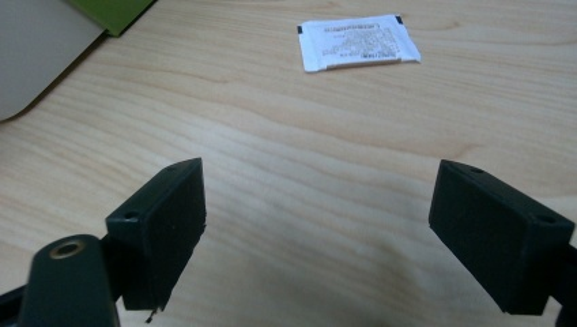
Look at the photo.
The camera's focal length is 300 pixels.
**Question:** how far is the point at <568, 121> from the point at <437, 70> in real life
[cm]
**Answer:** Approximately 6.6 cm.

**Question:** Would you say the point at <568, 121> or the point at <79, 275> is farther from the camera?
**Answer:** The point at <568, 121>.

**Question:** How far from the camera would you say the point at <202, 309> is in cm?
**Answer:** Approximately 10.9 cm.

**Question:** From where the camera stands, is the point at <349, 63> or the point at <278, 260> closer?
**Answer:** The point at <278, 260>.

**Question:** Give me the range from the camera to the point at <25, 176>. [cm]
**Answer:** Approximately 14.6 cm.

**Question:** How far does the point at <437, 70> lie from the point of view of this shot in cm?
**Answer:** Approximately 16.8 cm.

